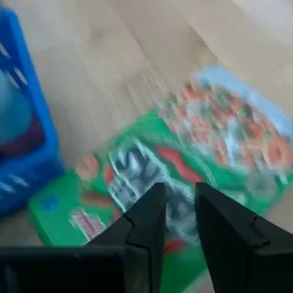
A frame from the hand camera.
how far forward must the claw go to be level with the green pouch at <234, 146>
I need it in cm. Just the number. 2.2
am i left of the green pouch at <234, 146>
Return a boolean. True
